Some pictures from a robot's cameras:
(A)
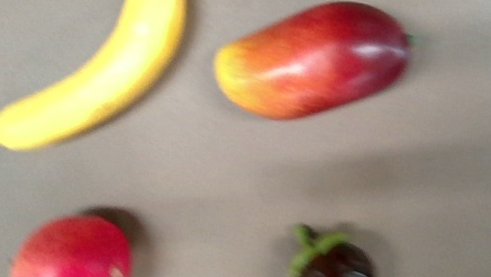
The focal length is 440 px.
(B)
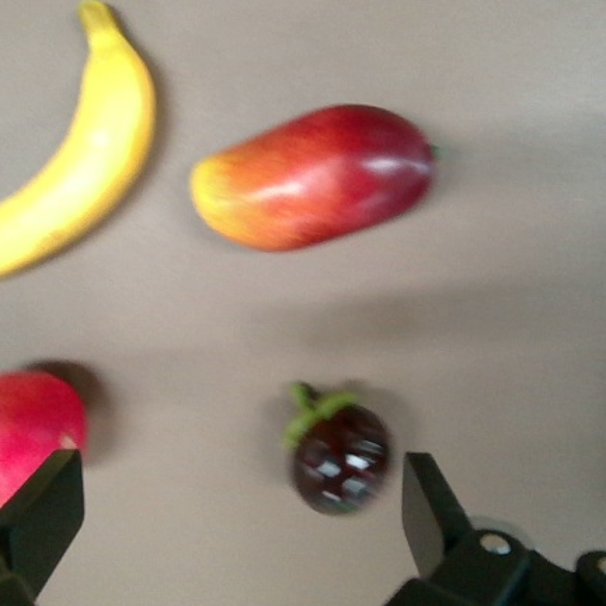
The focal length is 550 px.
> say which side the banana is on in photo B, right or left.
left
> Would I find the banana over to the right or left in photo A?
left
